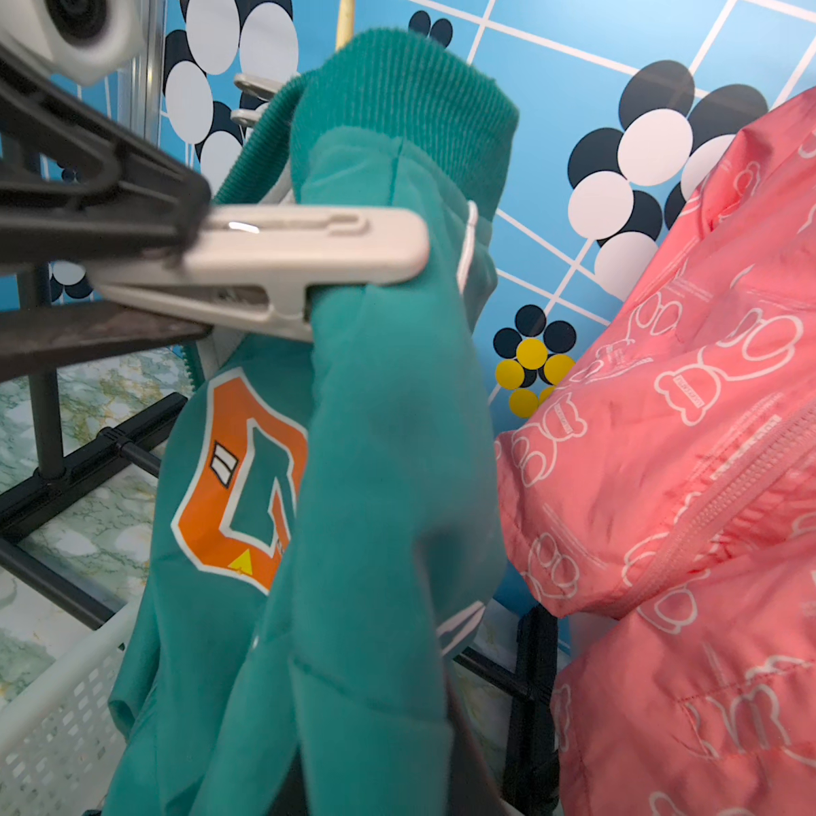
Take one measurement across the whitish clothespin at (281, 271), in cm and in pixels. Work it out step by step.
Physical size ≈ 5.8 cm
Edges: (86, 264), (414, 277)
Size in pixels = √((414 − 86)² + (277 − 264)²) = 328 px
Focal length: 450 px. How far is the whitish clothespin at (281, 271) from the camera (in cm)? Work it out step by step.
Distance from the camera = focal length × physical size ÷ size in pixels = 450 × 5.8 ÷ 328 = 8.0 cm
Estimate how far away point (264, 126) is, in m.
0.125
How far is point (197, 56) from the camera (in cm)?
61.1
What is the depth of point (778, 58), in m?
0.342
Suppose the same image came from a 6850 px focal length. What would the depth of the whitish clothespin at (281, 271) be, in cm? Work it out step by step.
Distance from the camera = focal length × physical size ÷ size in pixels = 6850 × 5.8 ÷ 328 = 121.1 cm
